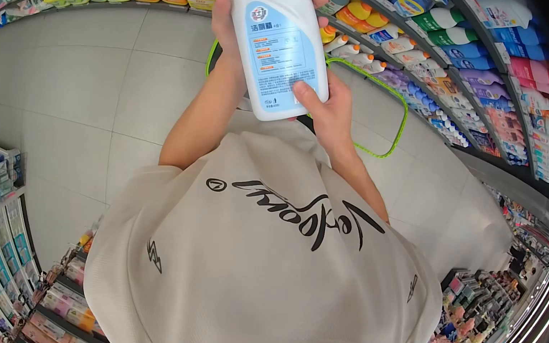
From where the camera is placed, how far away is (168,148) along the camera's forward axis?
0.332 m

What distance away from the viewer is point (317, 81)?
240mm

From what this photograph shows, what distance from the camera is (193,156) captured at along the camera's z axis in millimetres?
340

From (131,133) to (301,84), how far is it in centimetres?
149.4

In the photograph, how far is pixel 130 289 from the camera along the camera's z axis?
4.82 inches

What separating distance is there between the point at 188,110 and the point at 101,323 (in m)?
0.312

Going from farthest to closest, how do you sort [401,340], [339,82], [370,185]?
[370,185], [339,82], [401,340]

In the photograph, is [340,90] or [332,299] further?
[340,90]

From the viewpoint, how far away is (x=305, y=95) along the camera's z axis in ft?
0.766

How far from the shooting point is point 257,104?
25.3cm

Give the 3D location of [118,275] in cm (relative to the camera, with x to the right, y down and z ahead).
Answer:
(-12.0, 8.0, 12.5)

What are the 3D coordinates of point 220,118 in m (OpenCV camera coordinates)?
(-0.079, -0.082, 0.319)

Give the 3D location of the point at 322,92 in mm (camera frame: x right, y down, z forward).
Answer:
(61, -98, 257)

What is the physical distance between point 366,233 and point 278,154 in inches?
6.99

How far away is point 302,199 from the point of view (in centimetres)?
26.8

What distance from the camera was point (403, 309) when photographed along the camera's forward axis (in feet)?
0.539

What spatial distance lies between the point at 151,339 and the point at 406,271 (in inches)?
10.25

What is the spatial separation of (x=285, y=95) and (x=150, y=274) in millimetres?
226

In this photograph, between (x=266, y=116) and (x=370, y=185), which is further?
(x=370, y=185)

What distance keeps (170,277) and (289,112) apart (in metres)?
0.217

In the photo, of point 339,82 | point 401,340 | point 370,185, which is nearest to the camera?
point 401,340

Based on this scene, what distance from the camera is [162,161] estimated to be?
0.338 m
